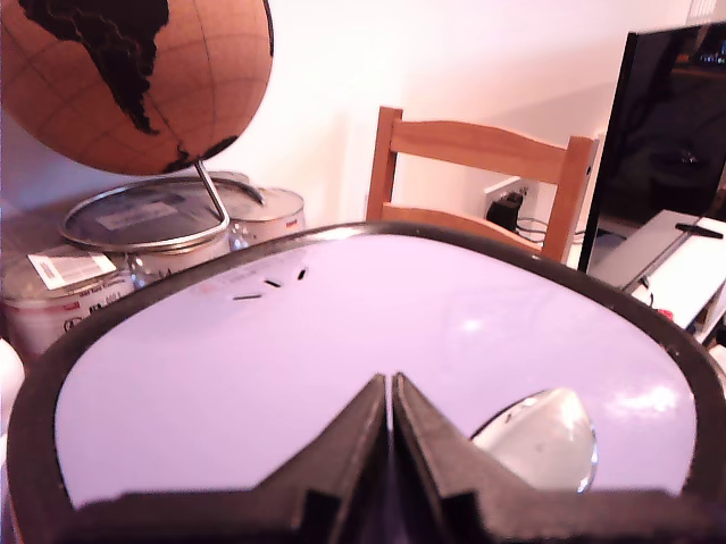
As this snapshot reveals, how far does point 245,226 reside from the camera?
52.3cm

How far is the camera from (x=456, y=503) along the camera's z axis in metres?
0.07

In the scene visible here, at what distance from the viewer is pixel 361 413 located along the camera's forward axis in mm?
107

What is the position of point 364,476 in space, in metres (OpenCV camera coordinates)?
(0.000, 0.036, 0.091)

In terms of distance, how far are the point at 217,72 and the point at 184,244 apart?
153 mm

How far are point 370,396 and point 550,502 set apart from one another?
0.06 metres

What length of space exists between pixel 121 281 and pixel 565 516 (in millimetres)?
451

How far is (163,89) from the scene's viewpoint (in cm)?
41.8

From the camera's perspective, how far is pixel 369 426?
101 millimetres

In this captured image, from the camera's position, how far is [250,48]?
45.3cm

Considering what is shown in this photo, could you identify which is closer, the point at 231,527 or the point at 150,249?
the point at 231,527

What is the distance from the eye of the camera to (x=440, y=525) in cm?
7.5

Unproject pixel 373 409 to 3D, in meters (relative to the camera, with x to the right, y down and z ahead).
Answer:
(0.002, 0.029, 0.109)

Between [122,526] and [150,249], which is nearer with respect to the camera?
[122,526]

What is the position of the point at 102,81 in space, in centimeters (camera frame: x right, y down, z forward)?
(-19.7, -14.5, 39.2)

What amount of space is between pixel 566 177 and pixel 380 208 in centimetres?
33.2

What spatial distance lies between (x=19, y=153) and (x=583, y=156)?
631 mm

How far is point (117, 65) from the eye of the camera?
0.38 m

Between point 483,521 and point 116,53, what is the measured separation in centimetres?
41.8

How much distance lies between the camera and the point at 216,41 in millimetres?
410
